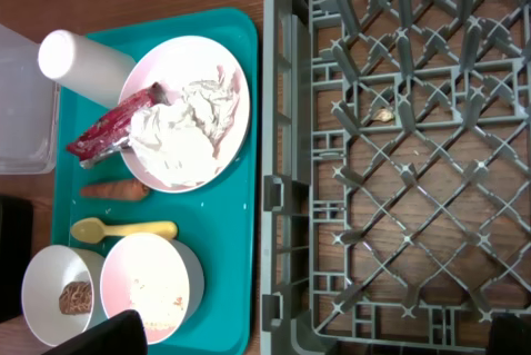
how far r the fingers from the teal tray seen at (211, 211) approximately 34.8 cm
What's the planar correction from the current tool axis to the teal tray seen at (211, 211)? left 12.3 cm, down 11.7 cm
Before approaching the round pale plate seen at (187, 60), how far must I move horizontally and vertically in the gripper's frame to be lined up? left 15.8 cm, up 4.3 cm
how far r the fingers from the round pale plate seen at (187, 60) approximately 42.3 cm
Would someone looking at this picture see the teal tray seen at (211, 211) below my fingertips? no
